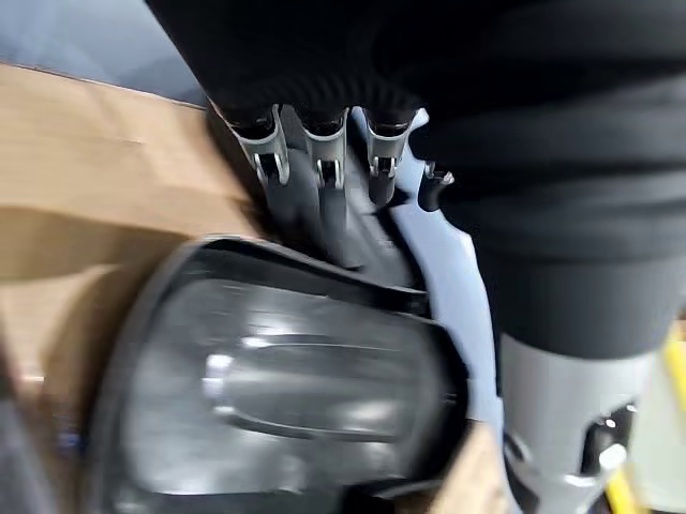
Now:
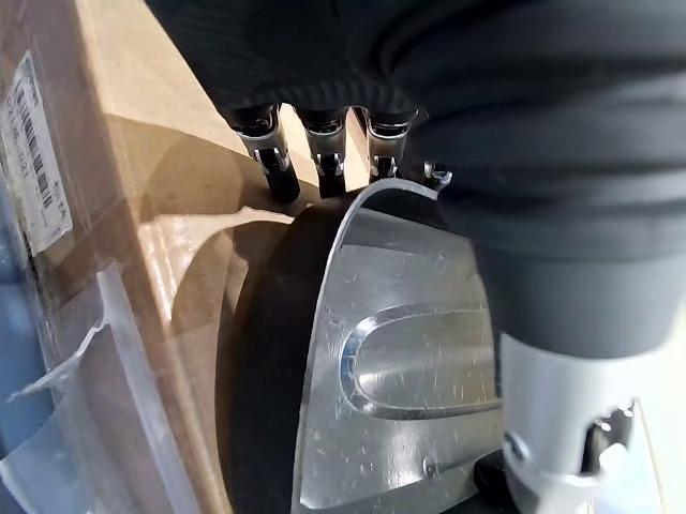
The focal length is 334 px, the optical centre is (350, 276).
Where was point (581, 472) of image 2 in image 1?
on the gripper
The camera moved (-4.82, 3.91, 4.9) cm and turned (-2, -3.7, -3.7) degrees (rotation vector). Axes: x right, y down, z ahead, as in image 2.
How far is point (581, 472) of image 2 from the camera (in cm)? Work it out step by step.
In image 1: it moves with the camera, so can't triangulate
Depth by eye ≈ 6.9 cm
